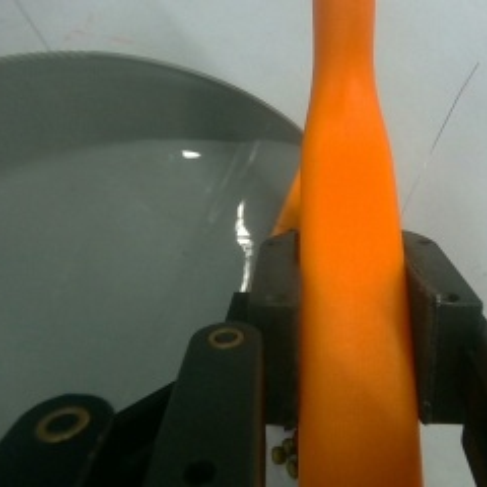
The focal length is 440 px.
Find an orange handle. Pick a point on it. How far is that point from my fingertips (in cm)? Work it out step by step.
Where the fingertips would meet: at (340, 268), depth ≈ 11.2 cm
Orange handle: at (358, 431), depth ≈ 7.6 cm
Forward = object depth − fingertip depth = 7.6 − 11.2 = -3.6 cm
Right of the fingertips ≈ 0.0 cm
Down from the fingertips ≈ 2.6 cm
Straight-line distance = √(forward² + right² + down²) = √((-3.6)² + 0.0² + 2.6²) = 4.4 cm
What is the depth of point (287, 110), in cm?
19.3
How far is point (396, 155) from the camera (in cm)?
18.5
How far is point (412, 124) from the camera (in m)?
0.192
